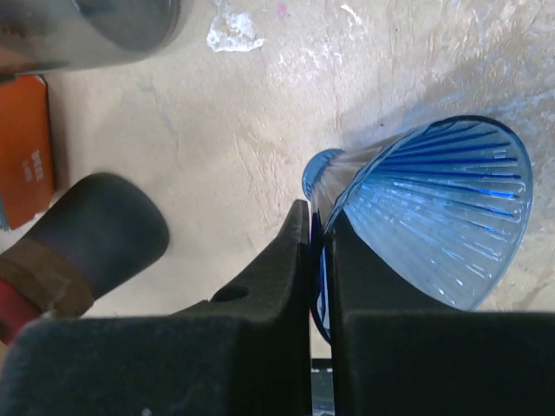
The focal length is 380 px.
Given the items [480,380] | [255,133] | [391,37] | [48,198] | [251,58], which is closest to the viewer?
[480,380]

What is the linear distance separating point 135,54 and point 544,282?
247 millimetres

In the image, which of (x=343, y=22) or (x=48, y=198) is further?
(x=48, y=198)

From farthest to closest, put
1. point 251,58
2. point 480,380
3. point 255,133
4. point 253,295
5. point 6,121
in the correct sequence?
point 6,121
point 255,133
point 251,58
point 253,295
point 480,380

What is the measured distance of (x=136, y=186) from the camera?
0.306 m

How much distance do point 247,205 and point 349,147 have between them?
89mm

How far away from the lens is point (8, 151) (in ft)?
0.945

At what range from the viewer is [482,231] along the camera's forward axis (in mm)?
162

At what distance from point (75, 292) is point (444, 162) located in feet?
0.831

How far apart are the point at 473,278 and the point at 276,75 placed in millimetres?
136

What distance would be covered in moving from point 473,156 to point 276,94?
0.101 meters

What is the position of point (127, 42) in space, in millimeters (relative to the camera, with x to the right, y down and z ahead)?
(-79, -88, 208)

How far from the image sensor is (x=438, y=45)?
145 mm

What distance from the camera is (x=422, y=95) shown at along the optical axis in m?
0.158

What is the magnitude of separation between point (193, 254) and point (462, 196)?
221mm

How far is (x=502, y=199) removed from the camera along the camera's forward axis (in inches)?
6.10

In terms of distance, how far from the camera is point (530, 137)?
144 mm

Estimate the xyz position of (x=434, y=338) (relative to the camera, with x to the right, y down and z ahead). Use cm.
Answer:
(1.5, 1.3, 3.5)

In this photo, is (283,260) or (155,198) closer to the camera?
(283,260)

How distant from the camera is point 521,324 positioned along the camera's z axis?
3.5 cm

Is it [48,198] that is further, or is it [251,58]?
[48,198]

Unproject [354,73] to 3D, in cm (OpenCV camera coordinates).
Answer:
(3.5, -6.1, 16.9)

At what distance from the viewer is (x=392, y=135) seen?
0.174m
